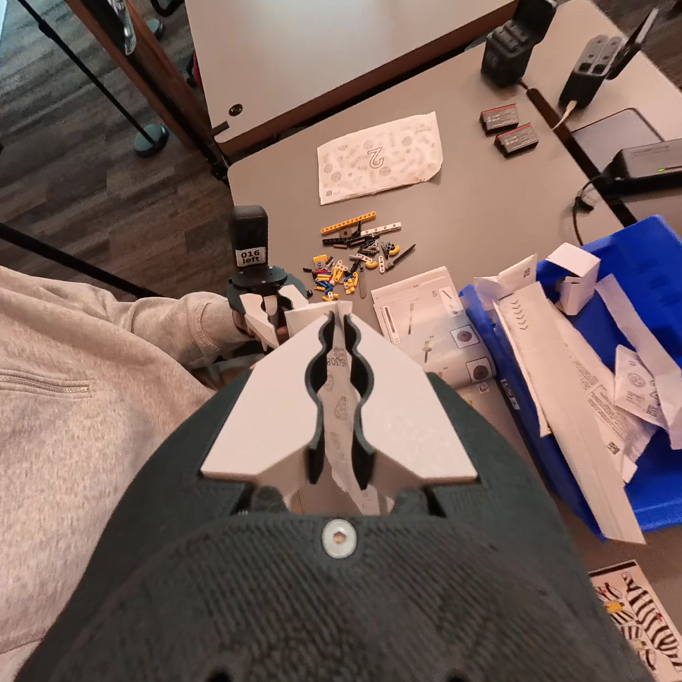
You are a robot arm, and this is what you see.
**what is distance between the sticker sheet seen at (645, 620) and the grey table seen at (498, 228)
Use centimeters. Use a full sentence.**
The direct distance between the sticker sheet seen at (645, 620) and the grey table seen at (498, 228) works out to 51.3 cm.

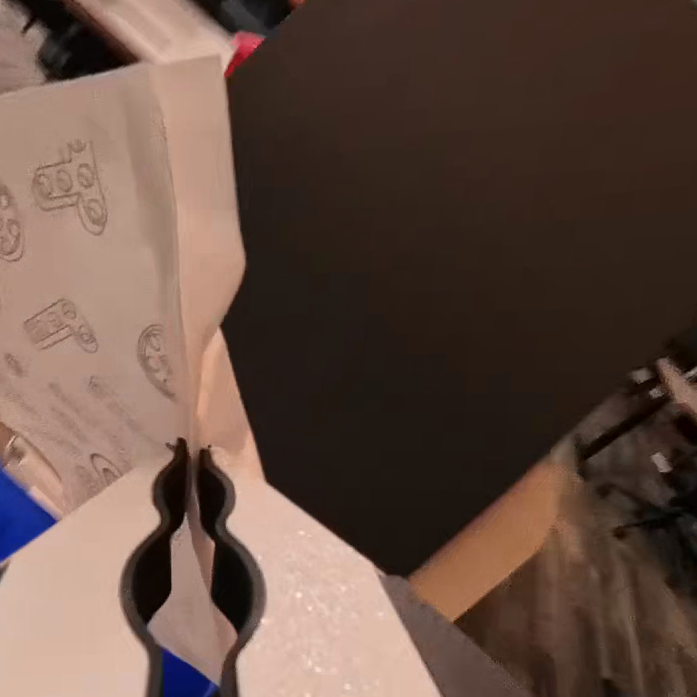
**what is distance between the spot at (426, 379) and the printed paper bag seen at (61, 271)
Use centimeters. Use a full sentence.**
The direct distance between the spot at (426, 379) and the printed paper bag seen at (61, 271) works out to 28.8 cm.

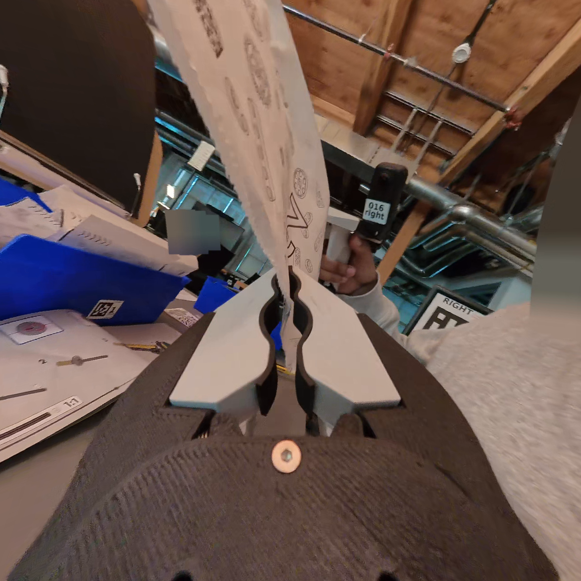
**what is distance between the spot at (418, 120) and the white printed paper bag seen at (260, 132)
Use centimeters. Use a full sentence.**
The direct distance between the spot at (418, 120) and the white printed paper bag seen at (260, 132) works out to 369.6 cm.

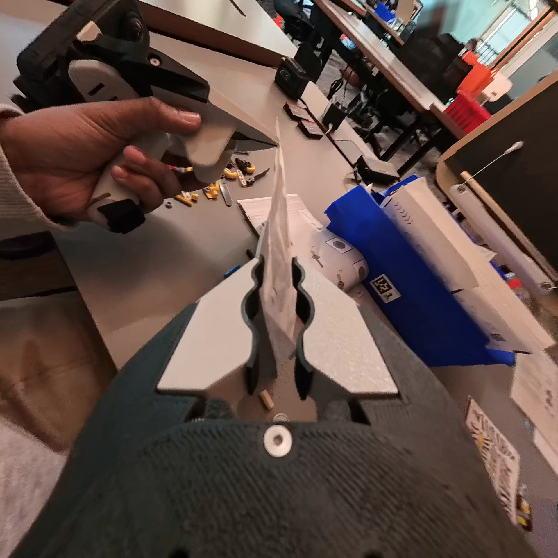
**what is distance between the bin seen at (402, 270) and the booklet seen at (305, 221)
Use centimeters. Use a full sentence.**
The direct distance between the bin seen at (402, 270) and the booklet seen at (305, 221) works out to 16.4 cm.

